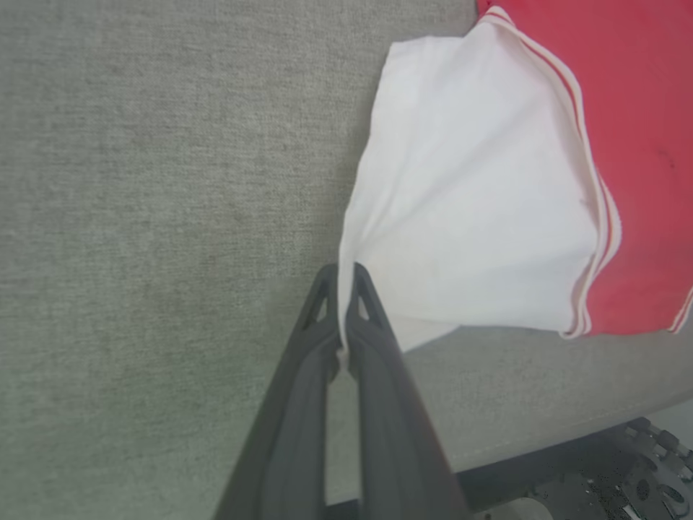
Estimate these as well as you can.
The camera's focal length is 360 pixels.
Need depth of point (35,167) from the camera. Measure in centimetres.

11.9cm

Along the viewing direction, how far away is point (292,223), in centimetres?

14.1cm

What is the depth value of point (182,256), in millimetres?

130mm

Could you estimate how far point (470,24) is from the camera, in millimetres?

171mm

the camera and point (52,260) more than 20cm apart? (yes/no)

No

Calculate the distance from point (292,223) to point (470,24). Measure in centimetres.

13.9cm

